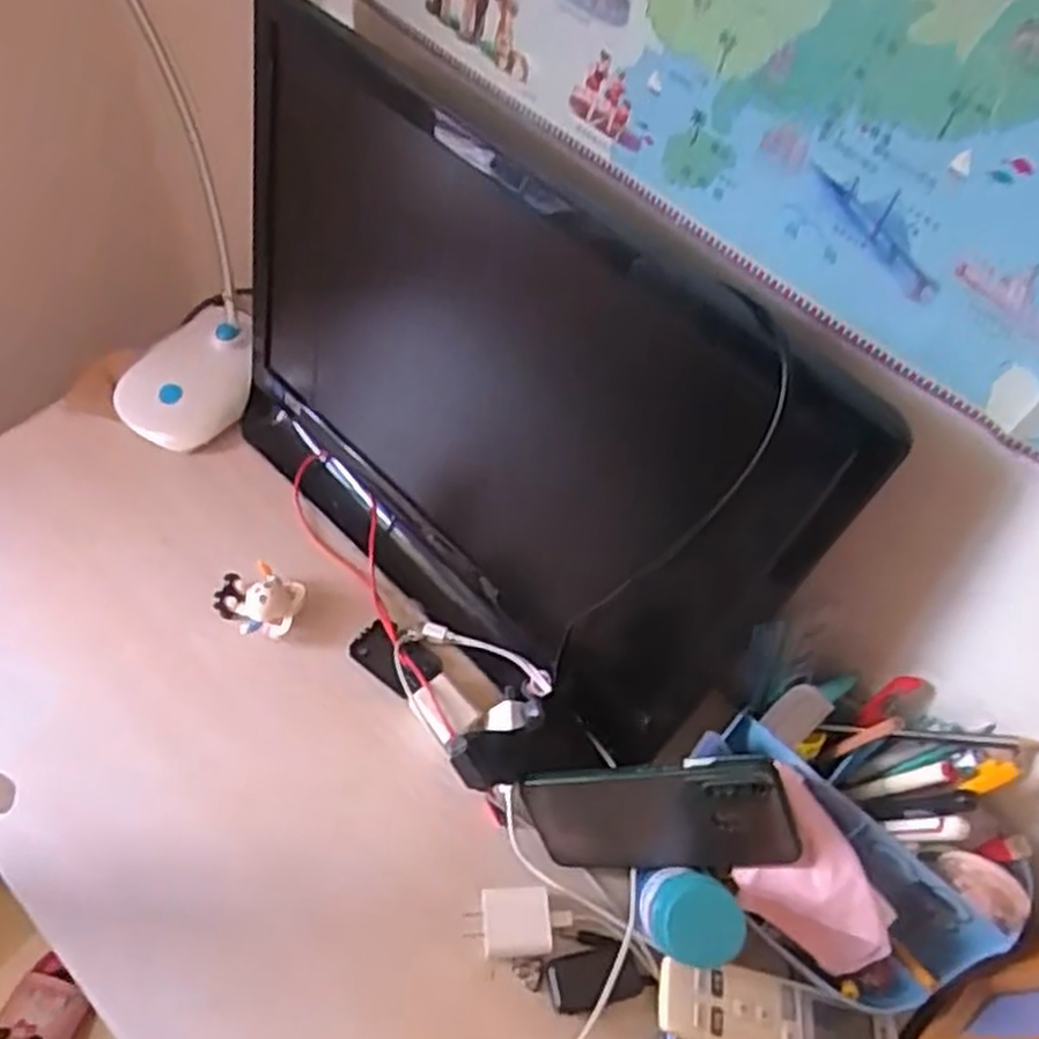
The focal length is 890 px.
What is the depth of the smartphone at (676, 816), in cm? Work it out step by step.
Edge pixels: (536, 833), (791, 809)
Actual size across the view ≈ 15.9 cm
Apparent size = √((791 - 536)² + (833 - 809)²) = 256 px
Distance from the camera = focal length · actual size / apparent size = 890 · 15.9 / 256 = 55.3 cm
